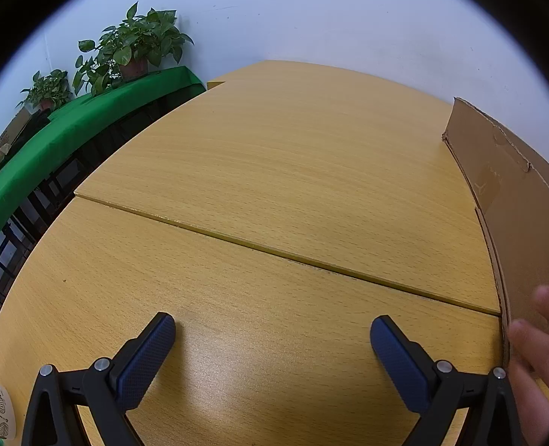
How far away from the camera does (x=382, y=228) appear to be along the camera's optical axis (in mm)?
147

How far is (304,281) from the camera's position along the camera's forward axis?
0.401 feet

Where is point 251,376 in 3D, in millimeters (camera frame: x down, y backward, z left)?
(70, -89, 11)

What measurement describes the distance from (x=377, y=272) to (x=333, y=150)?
132mm

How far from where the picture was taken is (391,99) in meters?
0.39

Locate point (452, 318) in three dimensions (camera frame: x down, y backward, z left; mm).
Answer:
(55, -101, -110)

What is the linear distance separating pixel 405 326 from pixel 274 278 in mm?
79

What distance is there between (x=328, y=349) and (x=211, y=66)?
38.54 inches

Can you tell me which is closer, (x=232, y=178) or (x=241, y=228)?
(x=241, y=228)

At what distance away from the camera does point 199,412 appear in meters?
0.07

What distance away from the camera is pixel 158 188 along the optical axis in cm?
17.5

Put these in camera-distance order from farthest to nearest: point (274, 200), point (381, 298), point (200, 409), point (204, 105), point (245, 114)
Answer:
point (204, 105), point (245, 114), point (274, 200), point (381, 298), point (200, 409)

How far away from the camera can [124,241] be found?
14.1cm

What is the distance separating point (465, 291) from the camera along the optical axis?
0.11 m

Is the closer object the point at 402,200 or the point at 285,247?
the point at 285,247

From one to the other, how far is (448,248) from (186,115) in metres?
0.34

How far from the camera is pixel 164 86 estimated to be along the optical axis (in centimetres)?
69.1

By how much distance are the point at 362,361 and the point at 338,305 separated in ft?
0.11

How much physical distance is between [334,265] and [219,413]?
0.10 m

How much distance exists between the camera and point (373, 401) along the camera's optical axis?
77mm

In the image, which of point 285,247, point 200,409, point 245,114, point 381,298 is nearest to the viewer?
point 200,409

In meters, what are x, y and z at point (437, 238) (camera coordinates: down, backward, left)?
(0.008, -0.143, -0.123)
